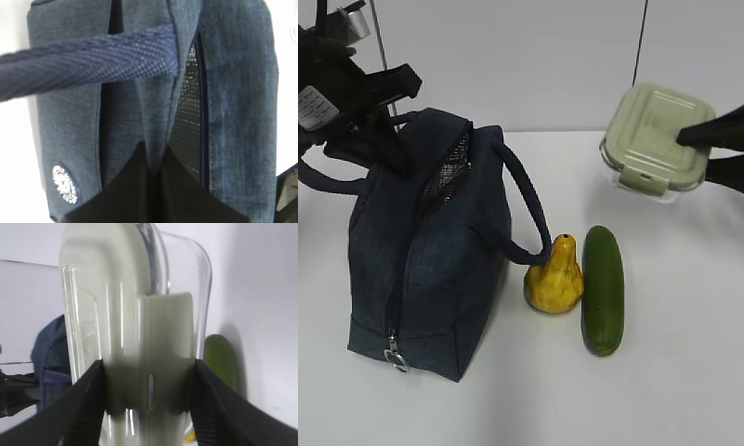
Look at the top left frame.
1. Along the viewing direction, how far away is the spot at pixel 147,165 (centimetres)? Roughly is fine. Just the number.
9
2. Which is the far one, the spot at pixel 32,162 or the spot at pixel 211,203?
spot at pixel 32,162
3. Is the spot at pixel 187,178 located more distant from the camera compared to the spot at pixel 32,148?
no
